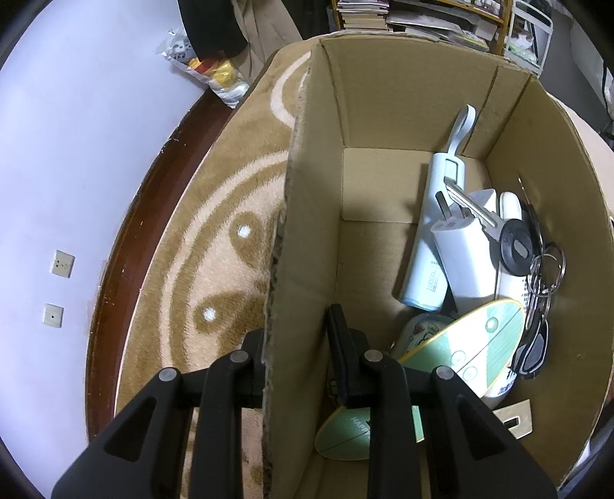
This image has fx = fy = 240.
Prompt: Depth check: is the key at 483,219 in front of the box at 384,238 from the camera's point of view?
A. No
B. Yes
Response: B

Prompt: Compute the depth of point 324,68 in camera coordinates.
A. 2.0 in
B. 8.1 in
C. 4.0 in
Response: C

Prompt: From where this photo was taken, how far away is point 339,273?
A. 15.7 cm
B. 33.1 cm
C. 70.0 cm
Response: A

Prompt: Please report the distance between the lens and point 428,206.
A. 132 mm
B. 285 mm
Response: A

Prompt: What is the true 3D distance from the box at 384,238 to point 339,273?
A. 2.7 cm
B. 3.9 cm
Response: B

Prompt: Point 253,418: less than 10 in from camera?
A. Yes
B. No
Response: A

